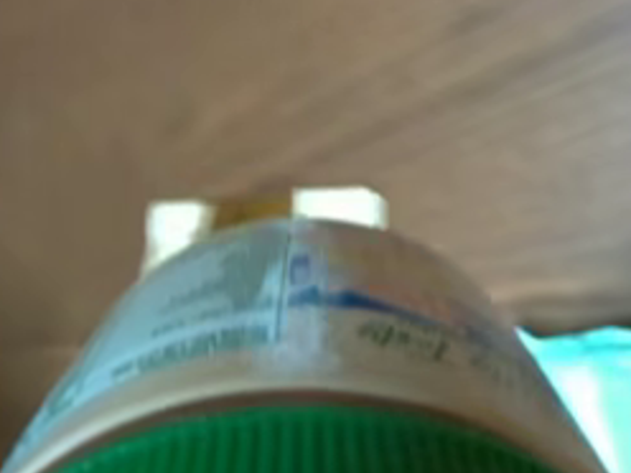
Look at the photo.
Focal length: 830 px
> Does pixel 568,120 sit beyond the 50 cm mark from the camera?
No.
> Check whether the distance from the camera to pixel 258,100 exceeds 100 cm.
No.
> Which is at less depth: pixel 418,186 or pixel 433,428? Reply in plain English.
Pixel 433,428.
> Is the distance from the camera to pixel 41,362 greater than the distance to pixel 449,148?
Yes.
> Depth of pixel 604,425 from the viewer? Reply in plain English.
31.7 cm or so.
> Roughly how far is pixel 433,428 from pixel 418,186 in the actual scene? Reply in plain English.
32.1 cm or so.
